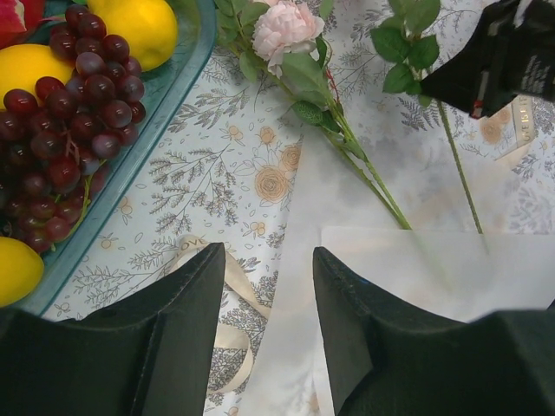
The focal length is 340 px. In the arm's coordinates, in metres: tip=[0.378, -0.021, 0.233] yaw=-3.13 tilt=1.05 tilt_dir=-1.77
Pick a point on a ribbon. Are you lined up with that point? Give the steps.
Ribbon: at (230, 337)
Going straight down, the gripper lands at: (199, 254)
Error right in the picture ≈ 0.033 m
Error up in the picture ≈ -0.084 m
Picture right, in the arm's axes = (cos(yaw), sin(yaw)) = (cos(-3.13), sin(-3.13)) = (-1.000, -0.012)
Picture up, in the arm's axes = (-sin(yaw), cos(yaw)) = (0.012, -1.000)
Move = error right × picture right + error up × picture up = 0.033 × (-1.000, -0.012) + (-0.084) × (0.012, -1.000) = (-0.034, 0.084) m
Target = tip + move = (0.378, -0.021) + (-0.034, 0.084) = (0.344, 0.063) m
Distance to move = √((-0.034)² + 0.084²) = 0.091 m
Lined up (within 0.02 m)? 0.091 ≥ 0.02, so no
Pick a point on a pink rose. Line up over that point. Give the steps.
Pink rose: at (288, 29)
Going straight down, the gripper lands at: (199, 254)
Error right in the picture ≈ 0.063 m
Error up in the picture ≈ 0.211 m
Picture right, in the arm's axes = (cos(yaw), sin(yaw)) = (cos(-3.13), sin(-3.13)) = (-1.000, -0.012)
Picture up, in the arm's axes = (-sin(yaw), cos(yaw)) = (0.012, -1.000)
Move = error right × picture right + error up × picture up = 0.063 × (-1.000, -0.012) + 0.211 × (0.012, -1.000) = (-0.060, -0.212) m
Target = tip + move = (0.378, -0.021) + (-0.060, -0.212) = (0.318, -0.233) m
Distance to move = √((-0.060)² + (-0.212)²) = 0.220 m
Lined up already (within 0.02 m)? 0.220 ≥ 0.02, so no
